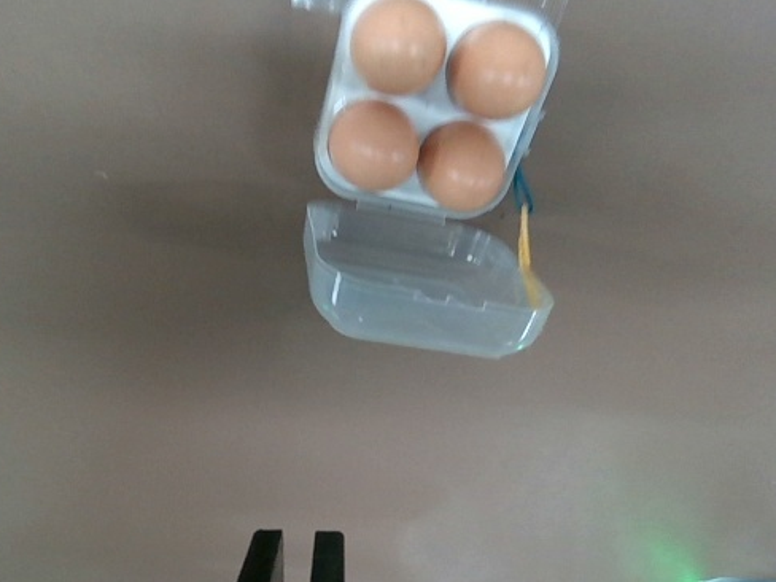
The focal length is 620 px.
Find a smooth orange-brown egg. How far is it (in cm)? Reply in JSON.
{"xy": [461, 166], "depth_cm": 28.4}
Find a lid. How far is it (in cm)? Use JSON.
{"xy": [401, 280], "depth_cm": 26.5}
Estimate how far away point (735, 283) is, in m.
0.403
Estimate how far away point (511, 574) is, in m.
0.603
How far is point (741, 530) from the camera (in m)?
0.588
